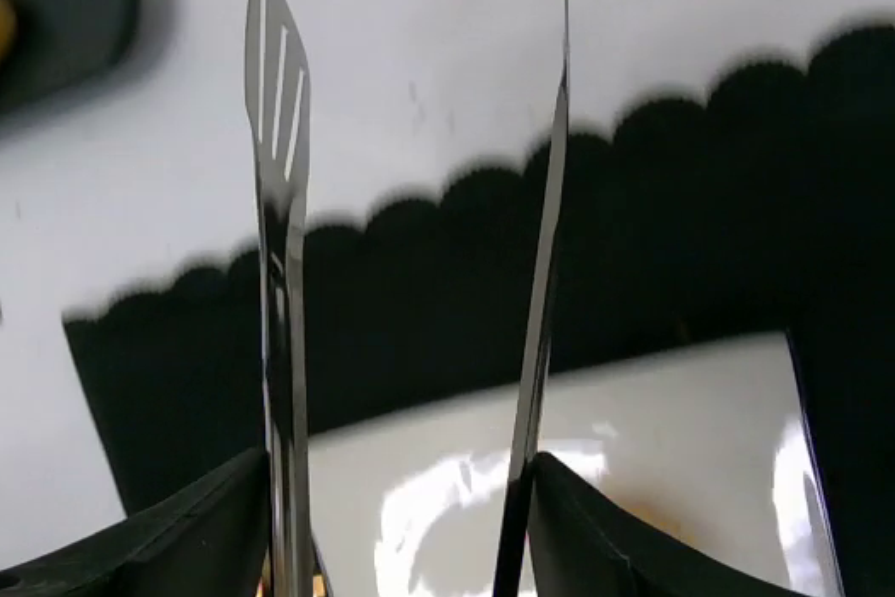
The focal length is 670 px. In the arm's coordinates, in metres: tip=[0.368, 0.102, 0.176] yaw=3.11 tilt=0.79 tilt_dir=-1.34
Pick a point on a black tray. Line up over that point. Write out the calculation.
Black tray: at (77, 24)
Where the gripper would land: (494, 391)
Gap right in the image ≈ -0.208 m
Gap up in the image ≈ 0.173 m
Image right, in the arm's axes = (cos(yaw), sin(yaw)) = (cos(3.11), sin(3.11)) = (-1.000, 0.032)
Image up, in the arm's axes = (-sin(yaw), cos(yaw)) = (-0.032, -1.000)
Move = gap right × image right + gap up × image up = -0.208 × (-1.000, 0.032) + 0.173 × (-0.032, -1.000) = (0.202, -0.180) m
New position = tip + move = (0.368, 0.102) + (0.202, -0.180) = (0.570, -0.078) m
Length of the move = √(0.202² + (-0.180)²) = 0.271 m
Lined up before moving (within 0.02 m)? 0.271 ≥ 0.02, so no
